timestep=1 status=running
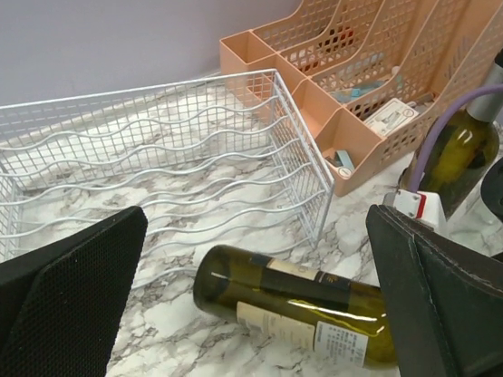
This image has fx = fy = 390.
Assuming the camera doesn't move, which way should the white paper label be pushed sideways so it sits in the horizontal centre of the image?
Left
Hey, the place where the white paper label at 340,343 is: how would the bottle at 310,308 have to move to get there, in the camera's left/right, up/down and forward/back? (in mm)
Right: 26 mm, then down: 27 mm, then back: 10 mm
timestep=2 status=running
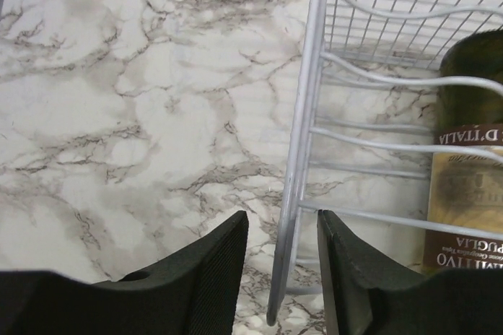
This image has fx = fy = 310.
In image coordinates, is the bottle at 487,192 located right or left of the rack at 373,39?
Right
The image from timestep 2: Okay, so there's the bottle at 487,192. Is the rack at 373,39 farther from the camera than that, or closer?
Farther
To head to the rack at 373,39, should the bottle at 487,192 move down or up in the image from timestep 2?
Up
